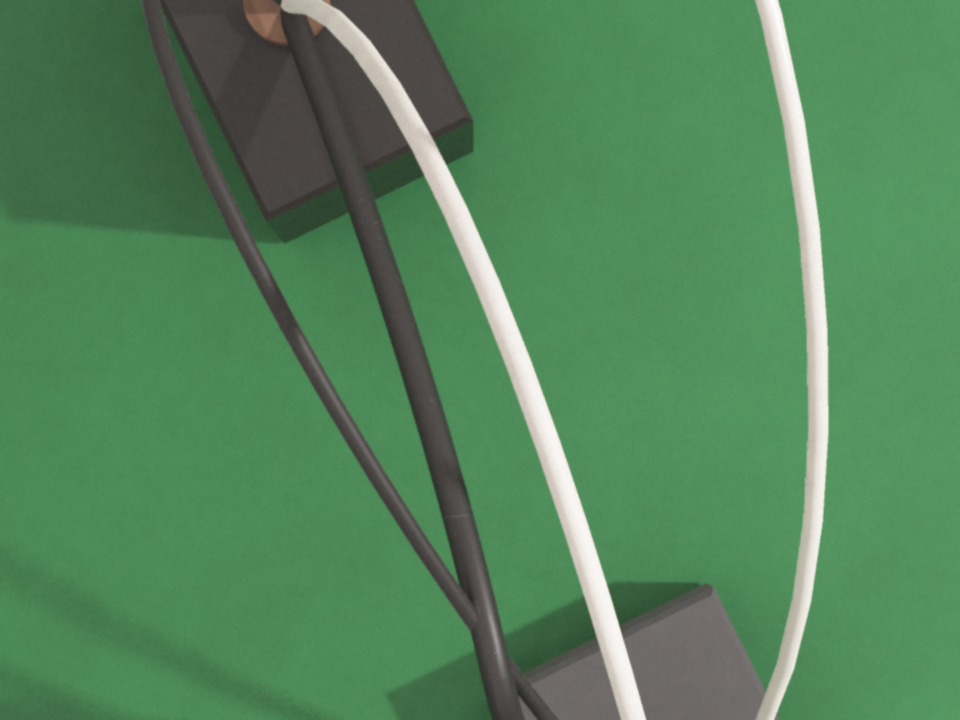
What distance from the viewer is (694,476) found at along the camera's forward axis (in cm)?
75.1

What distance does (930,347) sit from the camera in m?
0.753

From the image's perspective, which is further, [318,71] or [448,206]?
[318,71]

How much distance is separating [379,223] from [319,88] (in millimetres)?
53

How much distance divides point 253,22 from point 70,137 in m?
0.107

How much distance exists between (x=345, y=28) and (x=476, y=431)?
200 mm

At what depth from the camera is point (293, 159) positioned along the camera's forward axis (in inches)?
26.96

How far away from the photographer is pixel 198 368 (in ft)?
2.469

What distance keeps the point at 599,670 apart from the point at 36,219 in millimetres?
249

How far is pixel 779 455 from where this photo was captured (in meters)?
0.751

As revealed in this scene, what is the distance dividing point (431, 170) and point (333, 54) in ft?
0.542

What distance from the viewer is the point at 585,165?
29.78 inches

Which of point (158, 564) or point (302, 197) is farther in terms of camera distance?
point (158, 564)

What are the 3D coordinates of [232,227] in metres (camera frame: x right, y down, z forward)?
(-0.063, -0.034, 0.549)

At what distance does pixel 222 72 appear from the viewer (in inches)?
27.02

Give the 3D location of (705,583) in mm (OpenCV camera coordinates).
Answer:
(77, 77, 746)

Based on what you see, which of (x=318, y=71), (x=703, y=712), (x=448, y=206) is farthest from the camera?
(x=703, y=712)

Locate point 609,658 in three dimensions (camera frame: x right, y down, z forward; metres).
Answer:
(0.032, 0.073, 0.530)

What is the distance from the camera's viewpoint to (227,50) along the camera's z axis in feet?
2.253

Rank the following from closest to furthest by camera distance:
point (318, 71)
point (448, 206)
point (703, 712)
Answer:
point (448, 206) < point (318, 71) < point (703, 712)

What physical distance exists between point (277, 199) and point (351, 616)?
154 millimetres

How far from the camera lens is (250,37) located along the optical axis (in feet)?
2.253

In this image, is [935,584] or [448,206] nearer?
[448,206]
